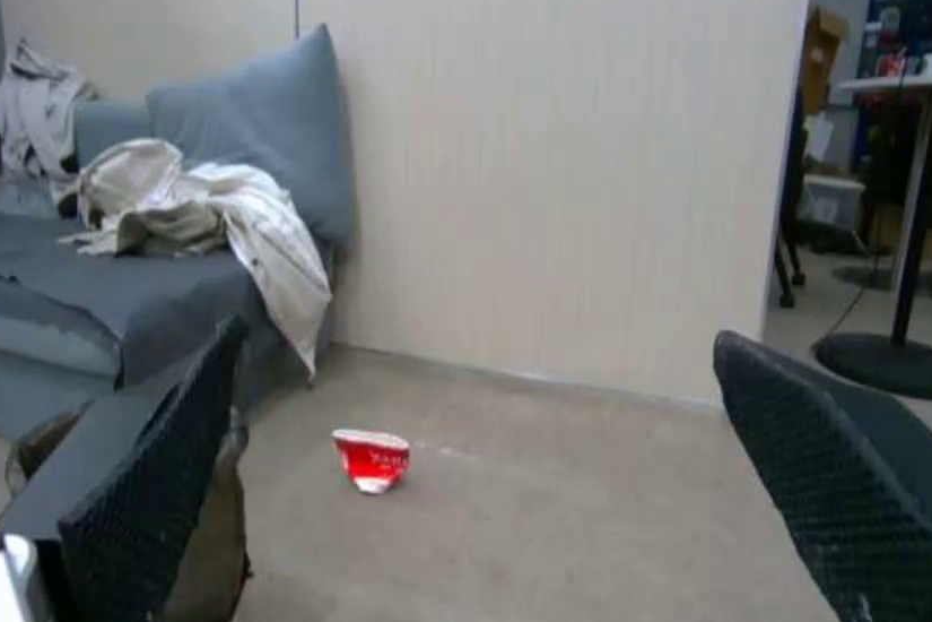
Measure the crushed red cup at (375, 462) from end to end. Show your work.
Actual size: about 13.3 cm
Endpoints: (341, 462), (409, 462)
Apparent size = 409 - 341 = 68 px
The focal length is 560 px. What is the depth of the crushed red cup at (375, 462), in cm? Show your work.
Distance = focal length * actual size / apparent size = 560 * 13.3 / 68 = 109.5 cm
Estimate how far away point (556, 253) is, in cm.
146.9
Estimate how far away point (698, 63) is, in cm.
127.4
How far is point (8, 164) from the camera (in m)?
1.805
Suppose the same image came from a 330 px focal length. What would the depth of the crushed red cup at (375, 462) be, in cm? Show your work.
Distance = focal length * actual size / apparent size = 330 * 13.3 / 68 = 64.5 cm
